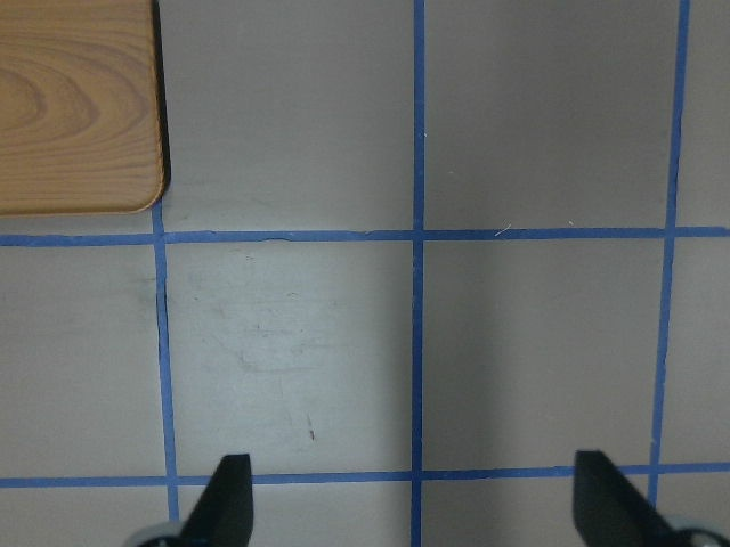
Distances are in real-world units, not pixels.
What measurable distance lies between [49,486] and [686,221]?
2.190 ft

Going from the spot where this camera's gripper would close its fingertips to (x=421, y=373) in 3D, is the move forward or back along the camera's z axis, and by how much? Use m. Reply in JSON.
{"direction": "forward", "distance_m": 0.352}

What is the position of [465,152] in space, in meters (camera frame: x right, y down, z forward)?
(0.089, -0.111, 0.488)

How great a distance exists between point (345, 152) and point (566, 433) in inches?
13.79

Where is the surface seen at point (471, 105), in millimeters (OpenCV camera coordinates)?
(93, -153, 483)

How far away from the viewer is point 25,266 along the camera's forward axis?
488 millimetres

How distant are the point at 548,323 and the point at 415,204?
172mm

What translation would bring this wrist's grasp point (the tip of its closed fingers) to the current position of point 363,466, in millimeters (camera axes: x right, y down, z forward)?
(-19, 134, 361)

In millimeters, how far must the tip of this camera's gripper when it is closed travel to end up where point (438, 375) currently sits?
359

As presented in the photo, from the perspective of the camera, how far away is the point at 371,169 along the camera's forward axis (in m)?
0.487

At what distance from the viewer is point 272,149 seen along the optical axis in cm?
48.2

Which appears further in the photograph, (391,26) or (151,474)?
(151,474)

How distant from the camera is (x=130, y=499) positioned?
20.42 inches

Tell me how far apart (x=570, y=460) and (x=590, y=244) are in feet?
0.714

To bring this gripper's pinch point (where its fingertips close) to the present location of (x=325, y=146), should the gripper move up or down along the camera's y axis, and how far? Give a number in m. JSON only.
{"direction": "up", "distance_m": 0.174}

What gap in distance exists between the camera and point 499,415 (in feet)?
1.705

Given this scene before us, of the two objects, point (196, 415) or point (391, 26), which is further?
point (196, 415)

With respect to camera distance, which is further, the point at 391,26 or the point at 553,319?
the point at 553,319

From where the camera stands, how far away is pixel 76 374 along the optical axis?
19.75 inches

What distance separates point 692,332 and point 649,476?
0.153 meters

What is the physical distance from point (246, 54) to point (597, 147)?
33.1cm

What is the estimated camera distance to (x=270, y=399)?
511 mm

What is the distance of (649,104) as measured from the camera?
48.7 centimetres

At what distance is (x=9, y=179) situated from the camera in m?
0.475

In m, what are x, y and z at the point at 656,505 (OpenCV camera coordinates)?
(0.293, 0.238, 0.537)
